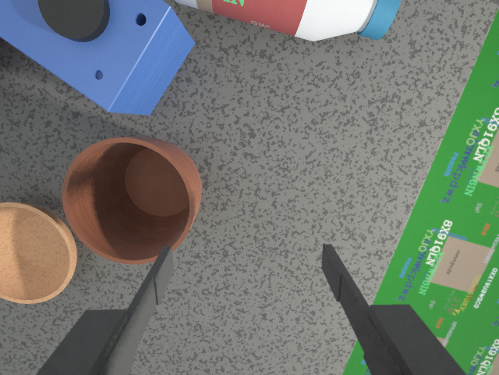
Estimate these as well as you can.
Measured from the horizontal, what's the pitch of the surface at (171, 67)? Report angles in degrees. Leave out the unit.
90
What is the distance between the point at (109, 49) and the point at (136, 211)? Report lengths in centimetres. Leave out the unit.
12.2
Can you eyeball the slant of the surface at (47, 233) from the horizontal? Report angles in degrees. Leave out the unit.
0
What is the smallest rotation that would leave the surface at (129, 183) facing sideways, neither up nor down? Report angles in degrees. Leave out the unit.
89
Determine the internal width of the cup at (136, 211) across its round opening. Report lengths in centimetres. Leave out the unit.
7.2
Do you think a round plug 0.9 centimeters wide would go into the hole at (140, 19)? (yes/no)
No
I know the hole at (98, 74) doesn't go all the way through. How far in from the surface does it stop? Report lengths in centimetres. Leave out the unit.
0.3
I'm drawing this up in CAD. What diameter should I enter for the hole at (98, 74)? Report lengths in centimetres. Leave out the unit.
0.5
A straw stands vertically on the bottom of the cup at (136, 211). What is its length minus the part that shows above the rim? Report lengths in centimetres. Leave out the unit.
6.3
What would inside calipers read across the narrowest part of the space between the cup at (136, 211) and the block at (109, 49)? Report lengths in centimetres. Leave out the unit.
1.4
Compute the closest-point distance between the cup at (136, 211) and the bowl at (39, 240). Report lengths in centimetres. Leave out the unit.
3.9
